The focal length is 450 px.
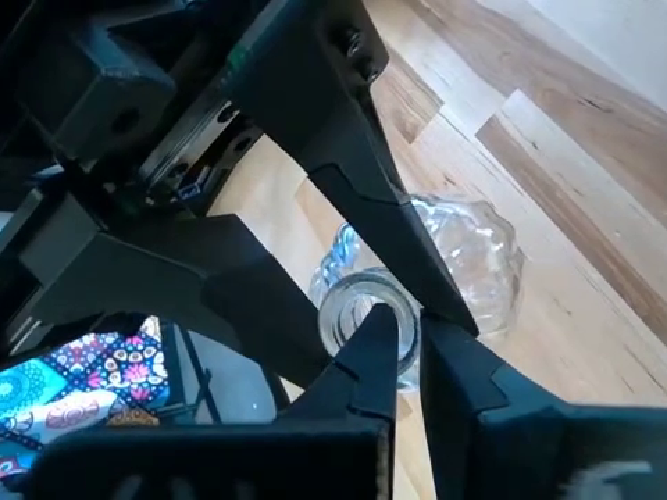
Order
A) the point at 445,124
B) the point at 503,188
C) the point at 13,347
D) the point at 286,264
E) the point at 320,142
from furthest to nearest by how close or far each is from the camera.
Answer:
1. the point at 286,264
2. the point at 445,124
3. the point at 503,188
4. the point at 13,347
5. the point at 320,142

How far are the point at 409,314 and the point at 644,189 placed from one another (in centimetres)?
23.4

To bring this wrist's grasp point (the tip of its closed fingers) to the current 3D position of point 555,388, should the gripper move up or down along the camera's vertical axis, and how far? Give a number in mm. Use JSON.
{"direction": "down", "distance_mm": 73}

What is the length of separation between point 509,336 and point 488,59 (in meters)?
0.204

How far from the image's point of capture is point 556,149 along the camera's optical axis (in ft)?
0.955

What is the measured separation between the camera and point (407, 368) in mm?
94

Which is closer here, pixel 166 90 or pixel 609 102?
pixel 166 90

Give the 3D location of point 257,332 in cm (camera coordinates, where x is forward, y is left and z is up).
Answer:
(10.8, 1.8, -1.9)

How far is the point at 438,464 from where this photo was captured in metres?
0.079

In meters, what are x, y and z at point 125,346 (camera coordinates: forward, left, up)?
(2.159, 0.966, -0.451)

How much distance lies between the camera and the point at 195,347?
2.270 metres

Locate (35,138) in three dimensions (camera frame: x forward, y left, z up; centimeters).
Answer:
(9.7, 6.2, 2.3)

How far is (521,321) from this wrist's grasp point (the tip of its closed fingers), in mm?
229

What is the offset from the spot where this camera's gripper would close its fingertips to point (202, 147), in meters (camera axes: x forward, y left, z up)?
(0.011, 0.051, 0.045)

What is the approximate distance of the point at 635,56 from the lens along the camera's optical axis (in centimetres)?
25.9

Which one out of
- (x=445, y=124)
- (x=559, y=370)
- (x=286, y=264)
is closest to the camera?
(x=559, y=370)

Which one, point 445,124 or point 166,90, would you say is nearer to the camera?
point 166,90

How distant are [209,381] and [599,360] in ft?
6.923

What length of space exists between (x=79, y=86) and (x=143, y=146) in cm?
2.3

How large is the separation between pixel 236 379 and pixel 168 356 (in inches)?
17.38

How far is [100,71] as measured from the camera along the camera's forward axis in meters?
0.085

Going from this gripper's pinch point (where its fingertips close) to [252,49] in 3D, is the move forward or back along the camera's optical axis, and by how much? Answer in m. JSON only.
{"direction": "back", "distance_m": 0.025}

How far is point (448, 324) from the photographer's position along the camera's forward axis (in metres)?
0.093

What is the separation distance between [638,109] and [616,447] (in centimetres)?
29.4

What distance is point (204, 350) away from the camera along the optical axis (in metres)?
2.193

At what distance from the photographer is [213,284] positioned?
0.106m

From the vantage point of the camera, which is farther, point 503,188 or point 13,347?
point 503,188
